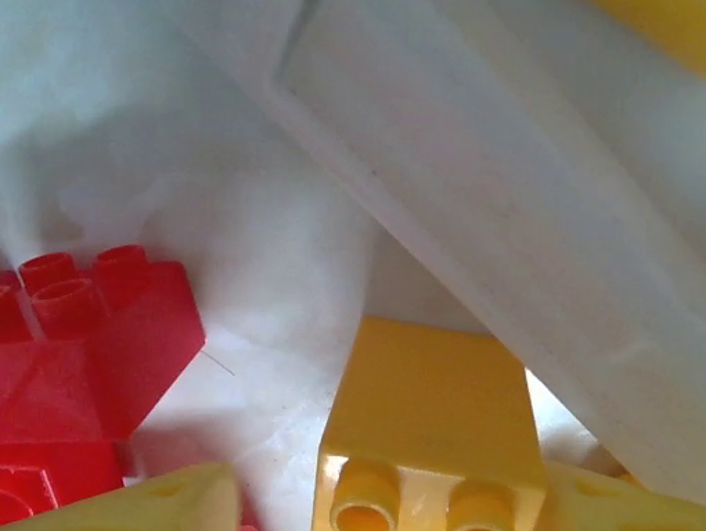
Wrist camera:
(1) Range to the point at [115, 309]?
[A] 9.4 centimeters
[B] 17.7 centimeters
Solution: A
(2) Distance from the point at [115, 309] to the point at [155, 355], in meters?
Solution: 0.012 meters
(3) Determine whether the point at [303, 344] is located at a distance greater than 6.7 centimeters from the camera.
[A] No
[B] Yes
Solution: B
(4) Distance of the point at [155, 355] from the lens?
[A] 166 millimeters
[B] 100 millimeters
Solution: B
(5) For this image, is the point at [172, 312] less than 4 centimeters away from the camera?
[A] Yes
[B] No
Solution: B
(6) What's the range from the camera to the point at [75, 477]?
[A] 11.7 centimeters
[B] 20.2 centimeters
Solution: A
